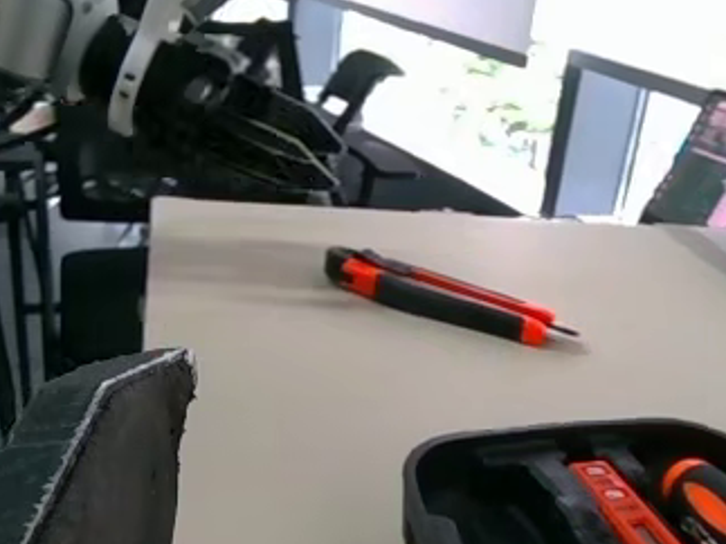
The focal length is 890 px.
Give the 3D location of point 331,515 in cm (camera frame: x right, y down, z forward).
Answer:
(-1.1, 8.5, 30.5)

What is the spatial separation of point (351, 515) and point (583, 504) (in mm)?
80

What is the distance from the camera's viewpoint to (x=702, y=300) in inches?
22.16

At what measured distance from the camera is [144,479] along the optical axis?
8.3 centimetres

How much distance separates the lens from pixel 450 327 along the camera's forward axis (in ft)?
1.555

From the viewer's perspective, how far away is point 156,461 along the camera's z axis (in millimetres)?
89

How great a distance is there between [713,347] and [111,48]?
0.364 metres

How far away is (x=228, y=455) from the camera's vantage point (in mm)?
335

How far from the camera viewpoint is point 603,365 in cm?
45.0

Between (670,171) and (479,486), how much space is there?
97.0 centimetres

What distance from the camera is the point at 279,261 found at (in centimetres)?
52.4

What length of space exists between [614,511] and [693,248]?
445 millimetres

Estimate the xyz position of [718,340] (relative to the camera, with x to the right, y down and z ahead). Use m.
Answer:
(0.206, 0.039, 0.501)

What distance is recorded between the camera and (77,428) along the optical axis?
0.070 meters

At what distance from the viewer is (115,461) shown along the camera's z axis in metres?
0.074

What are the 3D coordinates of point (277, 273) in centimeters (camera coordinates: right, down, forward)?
(-4.7, 0.1, 50.6)
